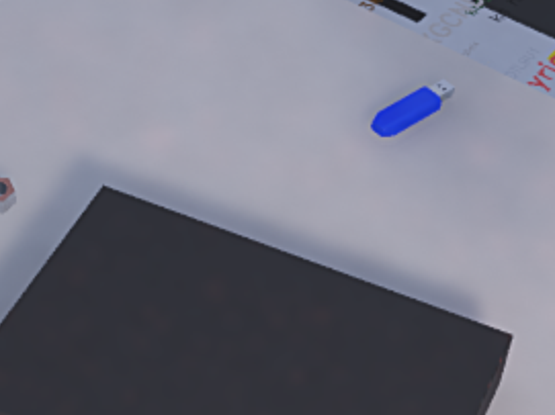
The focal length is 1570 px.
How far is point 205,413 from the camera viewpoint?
0.631 metres

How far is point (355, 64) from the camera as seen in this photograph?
84.1cm

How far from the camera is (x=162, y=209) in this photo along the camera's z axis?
70.9 centimetres

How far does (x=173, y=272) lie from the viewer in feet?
2.240

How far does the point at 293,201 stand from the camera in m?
0.768
